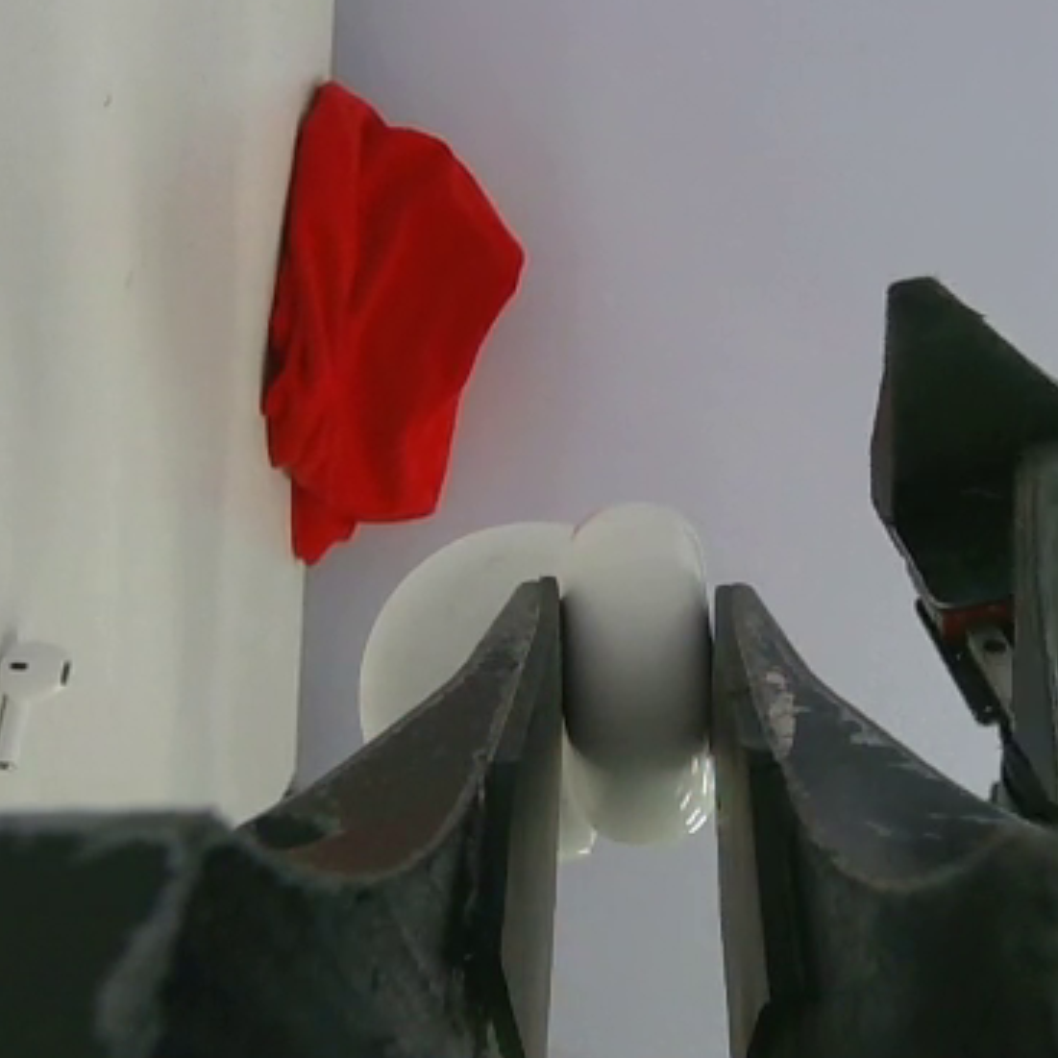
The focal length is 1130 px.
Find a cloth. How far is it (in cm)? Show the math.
Pixel: (384, 312)
Endpoints: (363, 522), (419, 131)
Size in the image = √((419 - 363)² + (522 - 131)²) = 395 px
Real size ≈ 24.4 cm
Depth = focal length × real size / size in the image = 1130 × 24.4 / 395 = 69.8 cm
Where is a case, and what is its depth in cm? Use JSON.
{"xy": [638, 745], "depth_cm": 14.1}
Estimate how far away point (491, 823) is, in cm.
7.9
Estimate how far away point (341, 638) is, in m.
0.81
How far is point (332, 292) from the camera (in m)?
0.60
